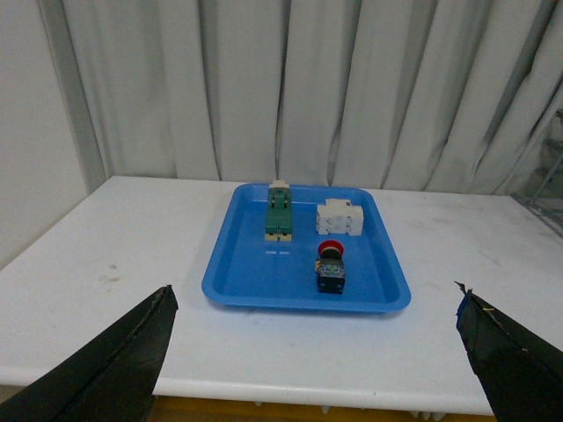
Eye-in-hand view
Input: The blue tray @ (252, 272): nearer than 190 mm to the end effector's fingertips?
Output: No.
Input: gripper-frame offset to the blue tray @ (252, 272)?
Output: Left 49 mm, down 251 mm, forward 319 mm.
